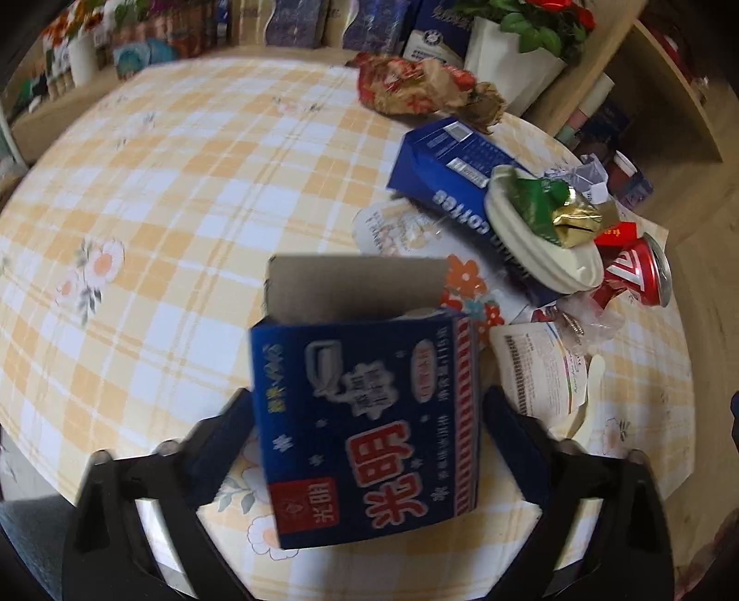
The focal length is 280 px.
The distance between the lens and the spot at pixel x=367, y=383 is 0.08 m.
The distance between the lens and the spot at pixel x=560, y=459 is 0.06 m.
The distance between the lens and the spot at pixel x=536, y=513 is 0.13 m.
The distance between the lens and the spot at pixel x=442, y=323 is 0.08 m.
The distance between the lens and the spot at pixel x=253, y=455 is 0.11 m.
